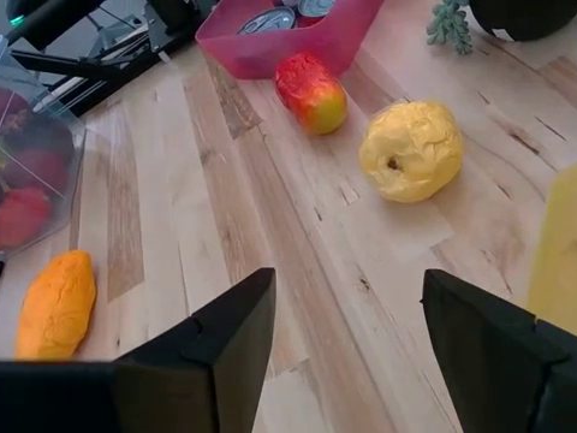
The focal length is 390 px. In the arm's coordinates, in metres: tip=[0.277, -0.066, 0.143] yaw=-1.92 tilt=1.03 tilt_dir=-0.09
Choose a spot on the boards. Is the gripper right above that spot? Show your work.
Boards: pixel (349, 325)
Going straight down, the gripper lands at: (438, 394)
Gap right in the picture ≈ -0.053 m
Gap up in the picture ≈ 0.049 m
Picture right, in the arm's axes = (cos(yaw), sin(yaw)) = (cos(-1.92), sin(-1.92)) = (-0.342, -0.940)
Picture up, in the arm's axes = (-sin(yaw), cos(yaw)) = (0.940, -0.342)
Move = gap right × picture right + gap up × picture up = -0.053 × (-0.342, -0.940) + 0.049 × (0.940, -0.342) = (0.064, 0.033) m
Target = tip + move = (0.277, -0.066) + (0.064, 0.033) = (0.341, -0.033) m
Length of the move = √(0.064² + 0.033²) = 0.072 m
Lined up (within 0.02 m)? 0.072 ≥ 0.02, so no
